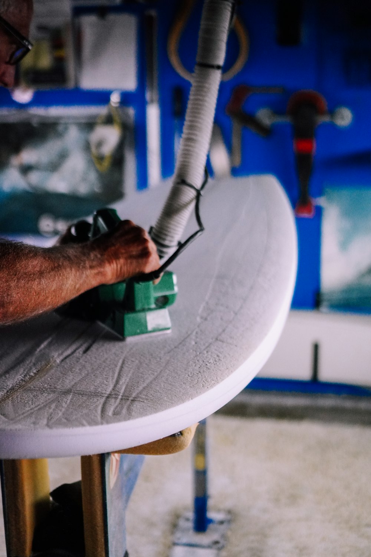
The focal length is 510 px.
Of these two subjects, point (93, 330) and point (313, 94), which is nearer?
point (93, 330)

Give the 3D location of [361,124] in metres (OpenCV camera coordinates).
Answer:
(0.86, -0.75, 2.48)

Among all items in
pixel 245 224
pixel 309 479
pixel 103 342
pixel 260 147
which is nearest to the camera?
pixel 103 342

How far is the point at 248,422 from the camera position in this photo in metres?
2.67

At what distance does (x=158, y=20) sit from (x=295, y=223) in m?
1.23

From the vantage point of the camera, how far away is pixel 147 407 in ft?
2.54

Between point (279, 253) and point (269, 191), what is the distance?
1.52 ft

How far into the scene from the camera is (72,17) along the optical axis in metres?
2.59

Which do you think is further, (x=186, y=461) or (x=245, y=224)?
(x=186, y=461)

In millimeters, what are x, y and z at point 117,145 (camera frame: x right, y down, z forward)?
(-360, -705, 2695)

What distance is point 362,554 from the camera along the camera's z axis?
1.78 metres

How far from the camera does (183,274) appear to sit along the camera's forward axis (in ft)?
4.46

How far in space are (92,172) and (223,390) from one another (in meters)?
2.13

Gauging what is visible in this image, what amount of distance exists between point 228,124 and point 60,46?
0.97m

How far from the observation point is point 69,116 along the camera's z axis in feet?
8.91

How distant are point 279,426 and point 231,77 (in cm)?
179

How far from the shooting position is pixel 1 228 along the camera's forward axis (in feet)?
9.64

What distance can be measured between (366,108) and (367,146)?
0.18 meters

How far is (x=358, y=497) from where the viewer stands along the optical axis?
2.08 metres

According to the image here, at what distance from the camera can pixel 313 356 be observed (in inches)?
105

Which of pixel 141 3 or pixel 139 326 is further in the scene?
pixel 141 3

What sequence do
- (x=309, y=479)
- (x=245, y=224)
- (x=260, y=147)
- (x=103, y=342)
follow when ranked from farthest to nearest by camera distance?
(x=260, y=147) > (x=309, y=479) > (x=245, y=224) > (x=103, y=342)

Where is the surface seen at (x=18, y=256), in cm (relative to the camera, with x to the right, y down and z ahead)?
(-28, -4, 85)
